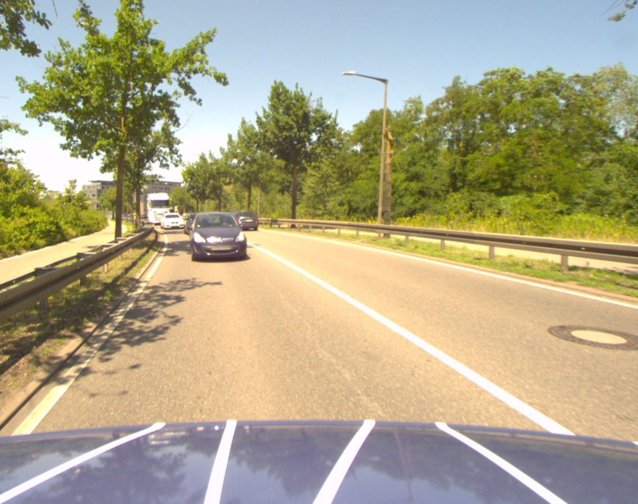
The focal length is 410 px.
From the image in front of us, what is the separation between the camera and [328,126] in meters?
25.8

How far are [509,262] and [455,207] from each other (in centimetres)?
1668

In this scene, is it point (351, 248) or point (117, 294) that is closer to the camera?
point (117, 294)

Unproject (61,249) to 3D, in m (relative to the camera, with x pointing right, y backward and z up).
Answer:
(-10.11, -14.36, 0.01)

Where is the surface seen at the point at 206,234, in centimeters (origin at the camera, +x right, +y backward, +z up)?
(-343, -1183, 51)

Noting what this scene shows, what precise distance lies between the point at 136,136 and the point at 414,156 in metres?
26.3

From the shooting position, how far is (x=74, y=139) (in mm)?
12444

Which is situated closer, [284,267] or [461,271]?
[461,271]

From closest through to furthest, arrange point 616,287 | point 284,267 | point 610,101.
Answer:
point 616,287, point 284,267, point 610,101

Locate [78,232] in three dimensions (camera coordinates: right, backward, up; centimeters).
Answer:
(-1283, -1956, 97)

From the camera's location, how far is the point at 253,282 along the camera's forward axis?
9139 millimetres

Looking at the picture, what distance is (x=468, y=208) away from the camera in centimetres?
3078

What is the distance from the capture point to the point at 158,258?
1322 cm

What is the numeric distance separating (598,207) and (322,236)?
17883 millimetres

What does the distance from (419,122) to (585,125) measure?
12.7 metres

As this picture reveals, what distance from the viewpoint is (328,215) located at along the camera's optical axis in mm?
42442

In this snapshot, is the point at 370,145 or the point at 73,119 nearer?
the point at 73,119

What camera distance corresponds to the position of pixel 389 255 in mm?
14003

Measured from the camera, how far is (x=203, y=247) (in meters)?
11.3

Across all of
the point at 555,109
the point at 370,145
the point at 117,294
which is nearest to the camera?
the point at 117,294

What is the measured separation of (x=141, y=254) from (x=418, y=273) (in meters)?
8.94

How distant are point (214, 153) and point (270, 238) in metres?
31.2

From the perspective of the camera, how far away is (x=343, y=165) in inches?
1835
